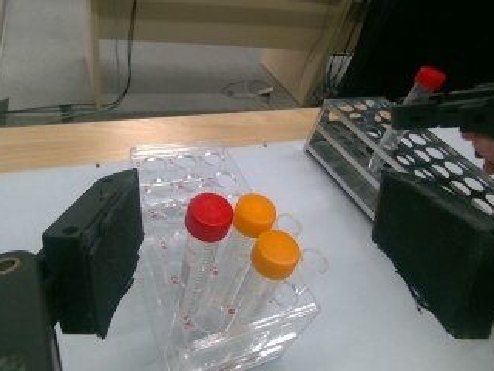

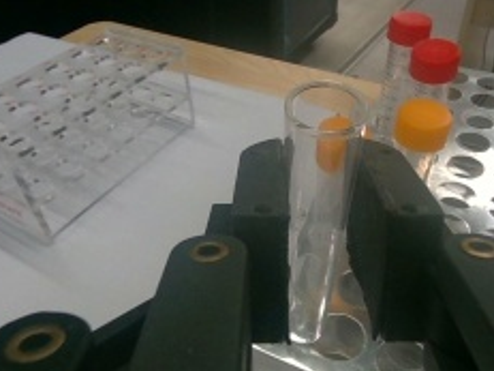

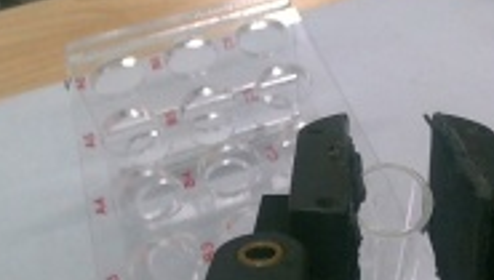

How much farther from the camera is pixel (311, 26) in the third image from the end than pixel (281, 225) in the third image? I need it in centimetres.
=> 162.0
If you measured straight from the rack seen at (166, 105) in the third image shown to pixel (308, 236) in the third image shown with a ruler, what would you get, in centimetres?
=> 11.1
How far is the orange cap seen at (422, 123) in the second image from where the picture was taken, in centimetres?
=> 16.8
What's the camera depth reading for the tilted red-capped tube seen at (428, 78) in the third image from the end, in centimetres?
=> 29.9
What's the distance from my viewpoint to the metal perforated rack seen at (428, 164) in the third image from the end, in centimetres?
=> 33.8
